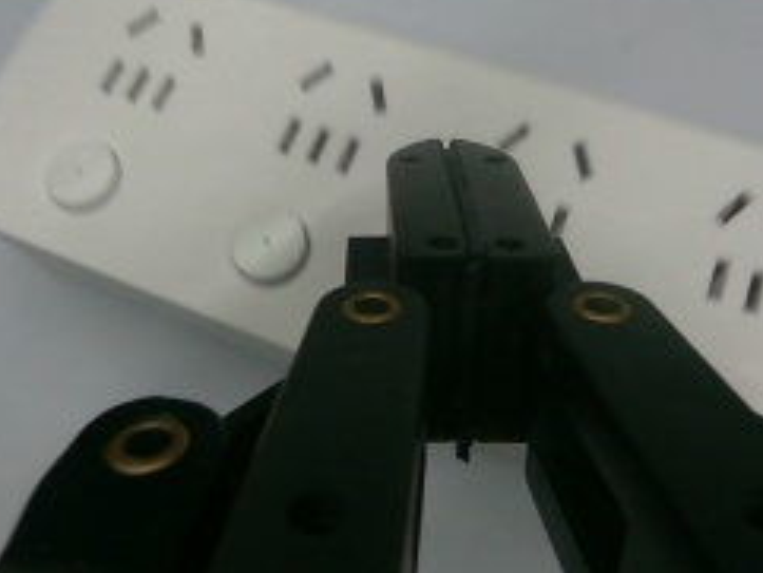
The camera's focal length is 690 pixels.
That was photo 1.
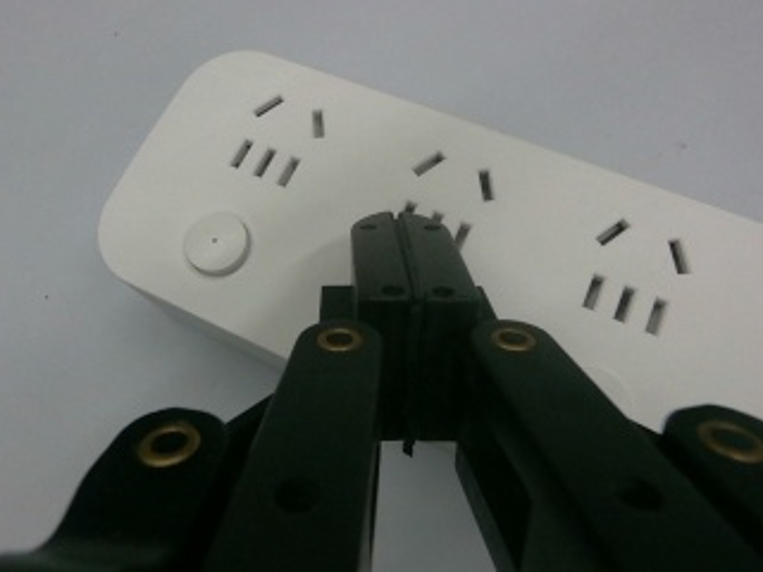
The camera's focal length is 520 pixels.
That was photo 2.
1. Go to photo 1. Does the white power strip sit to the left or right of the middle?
Left
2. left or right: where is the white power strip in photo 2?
Right
